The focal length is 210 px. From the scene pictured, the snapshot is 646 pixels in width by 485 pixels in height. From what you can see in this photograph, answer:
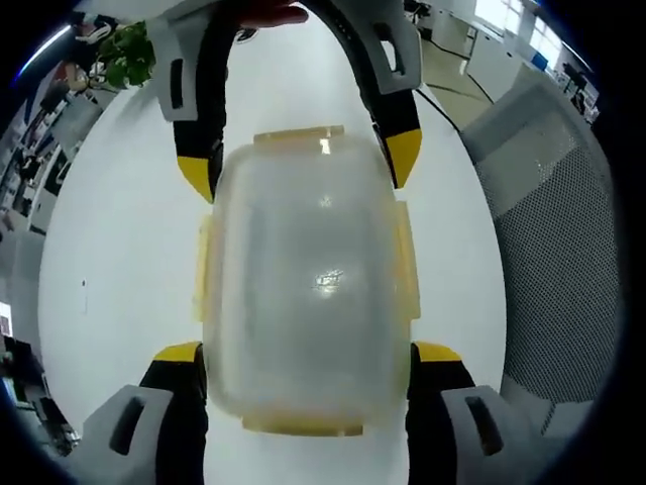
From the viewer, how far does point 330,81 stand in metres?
0.254

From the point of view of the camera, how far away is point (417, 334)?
0.492ft

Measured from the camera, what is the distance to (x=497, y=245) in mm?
164

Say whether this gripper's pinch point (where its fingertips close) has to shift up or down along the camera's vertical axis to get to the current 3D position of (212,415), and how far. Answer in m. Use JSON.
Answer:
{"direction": "down", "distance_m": 0.114}

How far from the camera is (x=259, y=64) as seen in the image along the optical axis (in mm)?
299

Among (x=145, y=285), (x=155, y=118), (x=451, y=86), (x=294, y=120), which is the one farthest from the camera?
(x=451, y=86)

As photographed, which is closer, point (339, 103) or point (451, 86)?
point (339, 103)

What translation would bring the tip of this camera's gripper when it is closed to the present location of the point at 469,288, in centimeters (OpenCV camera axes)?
(14.2, -1.1, 3.1)

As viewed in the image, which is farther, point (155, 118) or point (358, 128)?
point (155, 118)

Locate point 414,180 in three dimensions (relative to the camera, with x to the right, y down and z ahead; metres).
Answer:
(0.098, -0.064, 0.192)

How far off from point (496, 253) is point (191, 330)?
0.310m

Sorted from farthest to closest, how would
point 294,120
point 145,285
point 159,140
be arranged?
point 159,140, point 294,120, point 145,285

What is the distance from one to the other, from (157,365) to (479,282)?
24.5 centimetres

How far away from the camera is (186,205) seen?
207 mm

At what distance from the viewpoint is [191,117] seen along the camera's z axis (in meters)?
0.077

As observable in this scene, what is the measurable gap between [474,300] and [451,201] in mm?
100

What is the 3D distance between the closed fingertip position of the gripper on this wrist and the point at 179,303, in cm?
14.1

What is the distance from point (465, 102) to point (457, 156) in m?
2.198

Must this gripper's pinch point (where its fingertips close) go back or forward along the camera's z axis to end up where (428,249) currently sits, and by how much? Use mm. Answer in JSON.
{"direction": "forward", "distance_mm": 46}

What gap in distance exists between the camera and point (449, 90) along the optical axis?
143.2 centimetres

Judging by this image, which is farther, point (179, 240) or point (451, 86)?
point (451, 86)

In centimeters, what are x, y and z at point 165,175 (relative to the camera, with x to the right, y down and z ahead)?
(-20.6, -9.5, 22.7)

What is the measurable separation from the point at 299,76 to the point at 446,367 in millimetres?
390

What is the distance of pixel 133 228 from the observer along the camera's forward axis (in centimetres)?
20.9

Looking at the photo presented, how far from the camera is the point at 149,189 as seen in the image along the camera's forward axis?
0.224 metres

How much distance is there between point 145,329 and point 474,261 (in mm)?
350

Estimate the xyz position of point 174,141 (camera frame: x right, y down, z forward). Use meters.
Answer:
(-0.219, -0.158, 0.248)
